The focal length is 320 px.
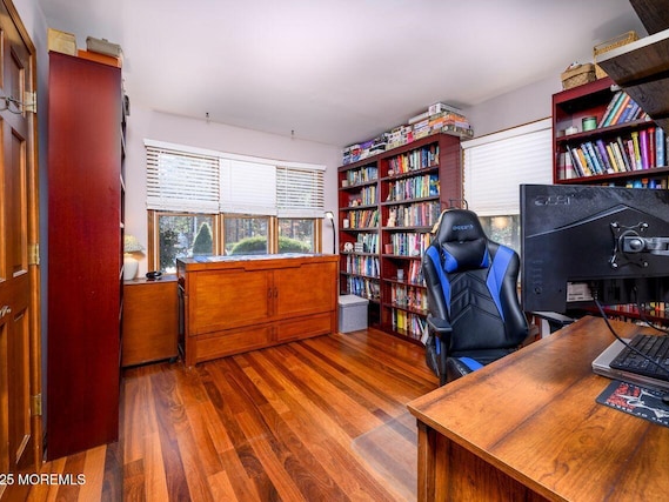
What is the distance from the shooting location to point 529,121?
267 cm

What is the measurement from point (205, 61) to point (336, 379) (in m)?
2.62

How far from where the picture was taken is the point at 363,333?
3731 mm

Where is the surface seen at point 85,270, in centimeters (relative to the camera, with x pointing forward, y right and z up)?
(175, -132, -11)

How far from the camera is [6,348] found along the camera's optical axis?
129cm

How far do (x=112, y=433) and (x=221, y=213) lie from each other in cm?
240

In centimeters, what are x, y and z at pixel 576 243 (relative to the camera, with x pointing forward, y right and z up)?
(80, 63, 2)

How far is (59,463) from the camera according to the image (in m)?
1.69

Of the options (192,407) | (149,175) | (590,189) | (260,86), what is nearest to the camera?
(590,189)

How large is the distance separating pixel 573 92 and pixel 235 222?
3438mm

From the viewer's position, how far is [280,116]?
11.2 feet

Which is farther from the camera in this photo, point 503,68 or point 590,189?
point 503,68

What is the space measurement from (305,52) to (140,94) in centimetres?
174

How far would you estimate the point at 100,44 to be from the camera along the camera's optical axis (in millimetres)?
1920

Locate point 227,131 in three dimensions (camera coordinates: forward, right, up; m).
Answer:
(3.73, -1.22, 1.38)

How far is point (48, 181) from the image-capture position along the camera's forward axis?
1.68 meters

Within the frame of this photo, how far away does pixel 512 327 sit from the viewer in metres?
1.77

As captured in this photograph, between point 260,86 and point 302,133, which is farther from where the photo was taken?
point 302,133

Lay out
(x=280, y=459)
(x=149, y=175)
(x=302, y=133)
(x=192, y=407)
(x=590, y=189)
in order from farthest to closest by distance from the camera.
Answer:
(x=302, y=133) → (x=149, y=175) → (x=192, y=407) → (x=280, y=459) → (x=590, y=189)

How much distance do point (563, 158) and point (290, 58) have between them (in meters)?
2.14

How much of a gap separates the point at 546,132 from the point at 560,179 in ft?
1.71

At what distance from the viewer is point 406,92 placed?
280 centimetres
